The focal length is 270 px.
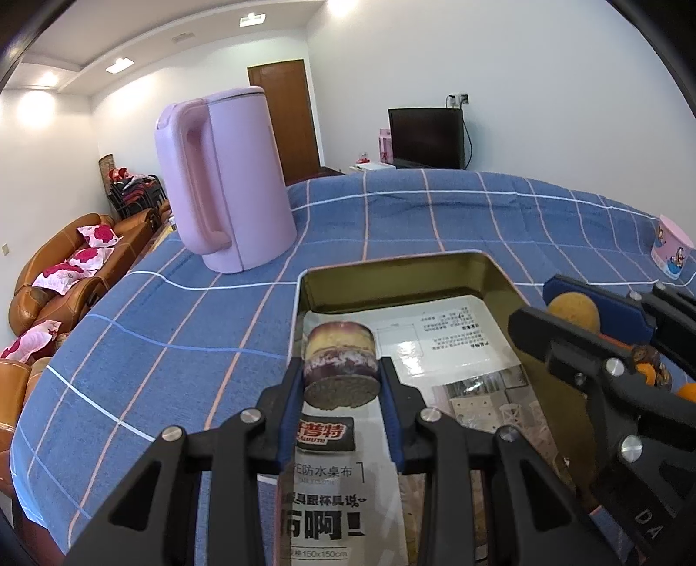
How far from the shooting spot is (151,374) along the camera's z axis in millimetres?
181

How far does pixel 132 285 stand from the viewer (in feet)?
0.85

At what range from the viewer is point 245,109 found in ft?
0.70

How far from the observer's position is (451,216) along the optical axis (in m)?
0.32

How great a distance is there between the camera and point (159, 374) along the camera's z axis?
0.593ft

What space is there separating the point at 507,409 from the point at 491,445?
3.60 inches

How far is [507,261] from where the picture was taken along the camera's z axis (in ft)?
0.82

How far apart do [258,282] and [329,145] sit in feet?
12.76

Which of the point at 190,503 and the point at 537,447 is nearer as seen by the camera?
the point at 190,503

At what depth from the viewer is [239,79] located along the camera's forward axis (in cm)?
267.8

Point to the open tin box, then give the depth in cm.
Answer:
(392, 272), 20.2 cm

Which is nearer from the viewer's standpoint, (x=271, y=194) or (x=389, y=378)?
(x=389, y=378)

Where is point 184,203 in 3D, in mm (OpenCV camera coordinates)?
(-138, -84, 196)

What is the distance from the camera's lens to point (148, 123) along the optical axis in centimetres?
245.5

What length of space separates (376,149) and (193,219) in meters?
2.66

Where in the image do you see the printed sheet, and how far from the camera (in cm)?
(457, 344), 17.7 cm

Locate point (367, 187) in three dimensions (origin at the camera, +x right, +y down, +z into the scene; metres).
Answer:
(0.039, -0.158, 0.357)

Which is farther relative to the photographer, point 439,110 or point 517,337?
point 439,110

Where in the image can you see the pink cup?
[672, 250]

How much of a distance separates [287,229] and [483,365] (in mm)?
271
